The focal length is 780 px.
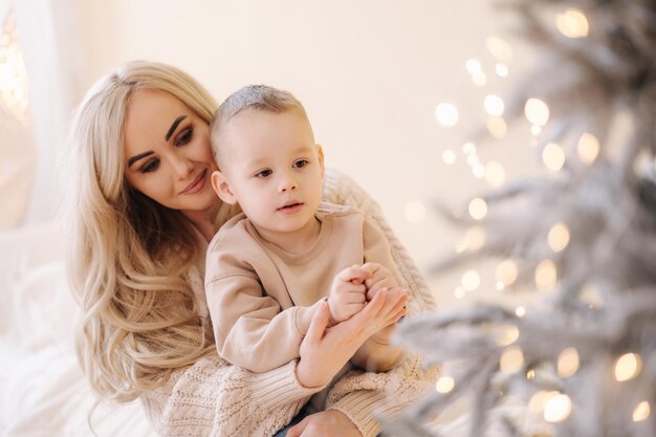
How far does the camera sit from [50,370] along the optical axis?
6.59 feet

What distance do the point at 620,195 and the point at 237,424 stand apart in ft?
2.73

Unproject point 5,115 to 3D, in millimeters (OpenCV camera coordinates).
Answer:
(-1093, -348, 2637)

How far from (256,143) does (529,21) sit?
2.08 feet

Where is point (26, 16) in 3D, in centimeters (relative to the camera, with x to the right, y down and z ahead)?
(-108, -72, 278)

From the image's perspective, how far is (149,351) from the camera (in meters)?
1.45

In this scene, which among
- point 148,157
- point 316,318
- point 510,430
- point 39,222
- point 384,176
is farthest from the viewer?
point 39,222

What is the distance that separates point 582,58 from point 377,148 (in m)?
1.73

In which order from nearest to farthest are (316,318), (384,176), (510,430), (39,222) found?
(510,430) → (316,318) → (384,176) → (39,222)

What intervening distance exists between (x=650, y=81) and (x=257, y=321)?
0.75 m

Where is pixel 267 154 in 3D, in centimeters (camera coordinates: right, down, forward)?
(-9, -10, 122)

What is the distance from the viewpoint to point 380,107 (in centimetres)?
231

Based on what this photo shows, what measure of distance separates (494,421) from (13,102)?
220 cm

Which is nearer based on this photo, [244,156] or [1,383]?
[244,156]

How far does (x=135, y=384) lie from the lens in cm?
142

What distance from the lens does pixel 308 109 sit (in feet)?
8.08

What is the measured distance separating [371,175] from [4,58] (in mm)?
1288

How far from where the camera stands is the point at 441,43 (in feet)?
6.94

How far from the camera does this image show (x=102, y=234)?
4.87ft

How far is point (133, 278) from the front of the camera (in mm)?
1497

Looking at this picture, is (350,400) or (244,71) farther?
(244,71)

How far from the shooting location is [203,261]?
1562 mm

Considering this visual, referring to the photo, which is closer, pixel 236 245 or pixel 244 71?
pixel 236 245
